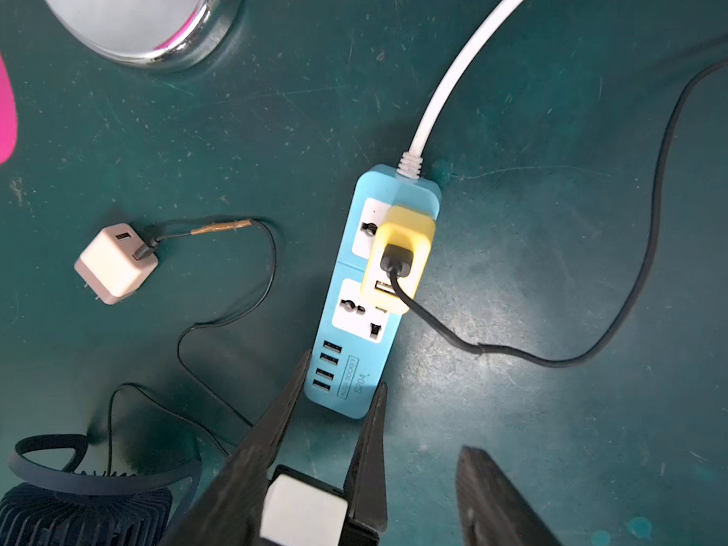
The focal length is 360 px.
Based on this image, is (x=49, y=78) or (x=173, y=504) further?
(x=173, y=504)

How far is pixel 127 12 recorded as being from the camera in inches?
8.22

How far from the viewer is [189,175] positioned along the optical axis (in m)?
0.26

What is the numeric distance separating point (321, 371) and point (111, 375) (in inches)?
9.06

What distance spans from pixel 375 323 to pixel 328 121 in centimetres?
12.4

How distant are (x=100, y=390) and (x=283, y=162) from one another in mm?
287

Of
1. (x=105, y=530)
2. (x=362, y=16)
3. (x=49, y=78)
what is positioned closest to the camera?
(x=362, y=16)

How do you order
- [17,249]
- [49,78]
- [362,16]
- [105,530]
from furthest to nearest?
[17,249] → [105,530] → [49,78] → [362,16]

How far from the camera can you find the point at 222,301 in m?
0.29

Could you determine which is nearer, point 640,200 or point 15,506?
point 640,200

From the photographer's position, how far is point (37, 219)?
0.30 m

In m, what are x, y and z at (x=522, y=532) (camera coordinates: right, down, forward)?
(0.029, 0.045, 0.070)

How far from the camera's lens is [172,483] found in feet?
1.03

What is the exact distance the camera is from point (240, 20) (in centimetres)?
22.6

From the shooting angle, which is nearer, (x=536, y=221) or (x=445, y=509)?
(x=536, y=221)

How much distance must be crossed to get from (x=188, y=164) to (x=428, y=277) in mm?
190

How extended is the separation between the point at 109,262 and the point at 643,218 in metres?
0.36

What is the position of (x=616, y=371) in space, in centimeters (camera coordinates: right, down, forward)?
(16.6, 6.0, 24.8)

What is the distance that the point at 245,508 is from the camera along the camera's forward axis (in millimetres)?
94

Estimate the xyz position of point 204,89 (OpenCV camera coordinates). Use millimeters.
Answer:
(-110, -118, 242)

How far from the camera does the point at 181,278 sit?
28.9 centimetres

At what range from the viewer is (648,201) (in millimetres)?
215

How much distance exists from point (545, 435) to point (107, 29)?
386 millimetres
